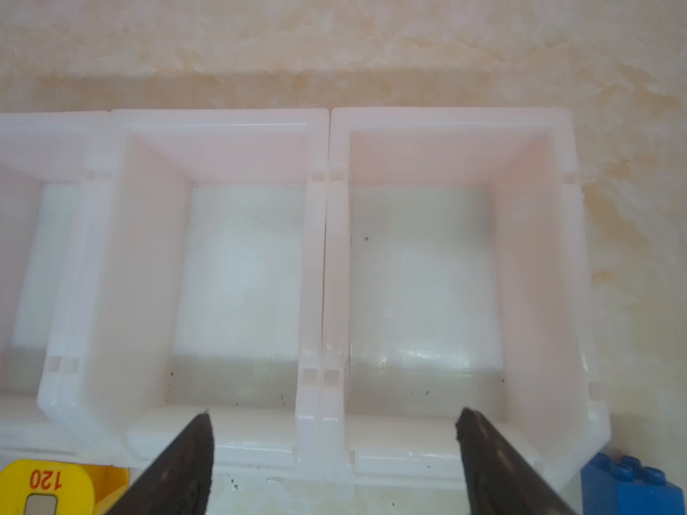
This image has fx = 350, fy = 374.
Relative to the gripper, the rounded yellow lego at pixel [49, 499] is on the left.
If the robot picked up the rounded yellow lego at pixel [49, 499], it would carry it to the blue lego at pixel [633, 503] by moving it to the right in the frame.
